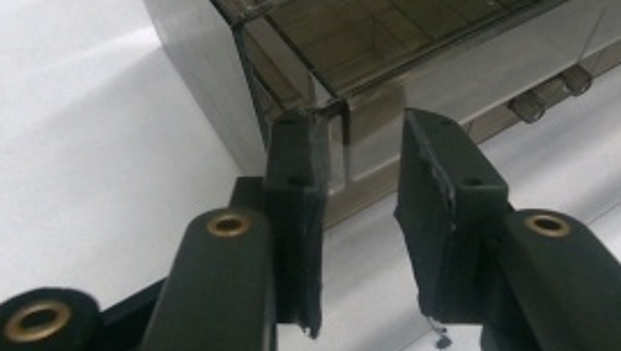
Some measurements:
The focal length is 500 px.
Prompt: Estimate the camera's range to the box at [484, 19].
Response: about 11.7 cm

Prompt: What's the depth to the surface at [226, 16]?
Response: about 10.2 cm

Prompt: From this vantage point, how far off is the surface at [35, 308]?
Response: about 6.4 cm

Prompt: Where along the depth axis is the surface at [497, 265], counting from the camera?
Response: about 7.8 cm

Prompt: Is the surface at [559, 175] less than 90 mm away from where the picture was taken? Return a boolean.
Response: false

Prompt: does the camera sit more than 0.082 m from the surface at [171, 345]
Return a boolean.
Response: false

